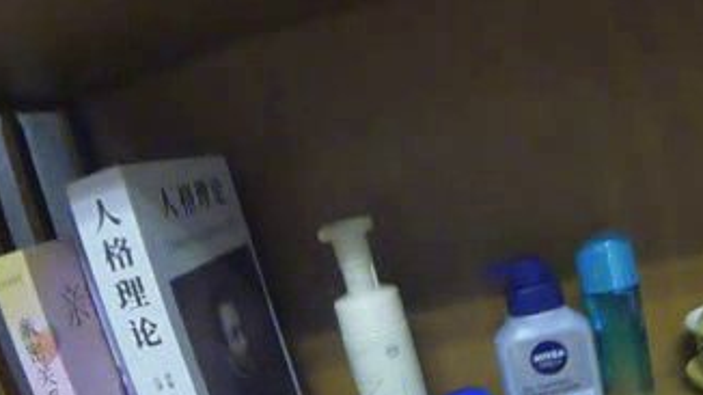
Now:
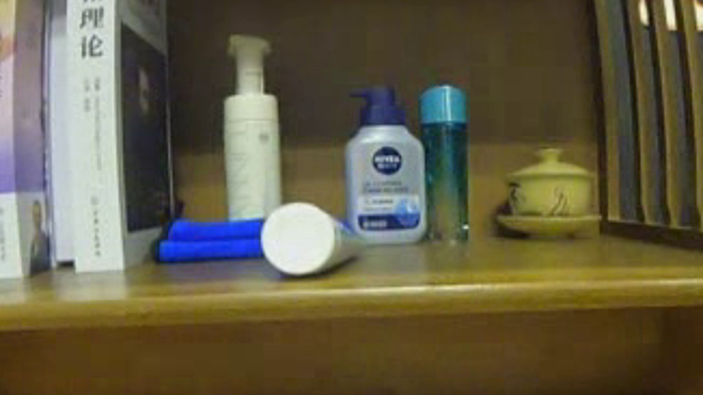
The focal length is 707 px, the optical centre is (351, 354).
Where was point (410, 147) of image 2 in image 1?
[575, 333]
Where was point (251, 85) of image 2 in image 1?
[361, 280]
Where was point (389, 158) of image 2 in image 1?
[551, 354]
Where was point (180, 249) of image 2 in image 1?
out of view
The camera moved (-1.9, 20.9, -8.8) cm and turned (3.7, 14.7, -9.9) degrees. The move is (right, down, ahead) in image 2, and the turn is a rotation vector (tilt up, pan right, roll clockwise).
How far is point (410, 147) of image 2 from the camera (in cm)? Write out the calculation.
Match in image 1: (575, 333)
Lens distortion: too large to triangulate
Estimated depth ≈ 51.7 cm
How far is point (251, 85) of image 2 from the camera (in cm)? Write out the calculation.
Match in image 1: (361, 280)
Lens distortion: too large to triangulate
Estimated depth ≈ 51.7 cm
